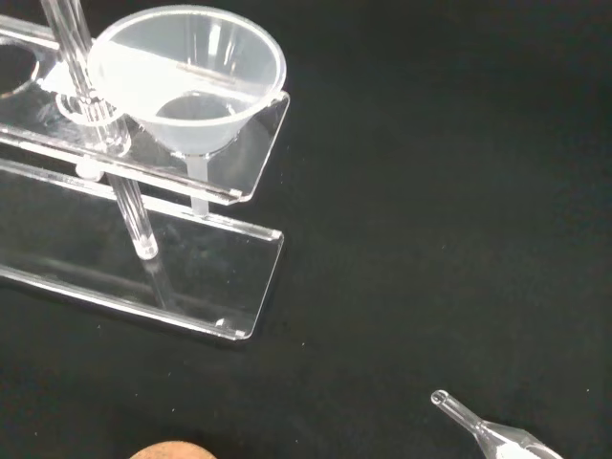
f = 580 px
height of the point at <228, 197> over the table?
17.2 centimeters

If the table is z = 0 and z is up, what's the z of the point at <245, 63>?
20.0 centimeters

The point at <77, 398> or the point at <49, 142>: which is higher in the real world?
The point at <49, 142>

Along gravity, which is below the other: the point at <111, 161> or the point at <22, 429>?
The point at <22, 429>

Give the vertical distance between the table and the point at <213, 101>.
18.5 centimeters

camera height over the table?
40.9 centimeters

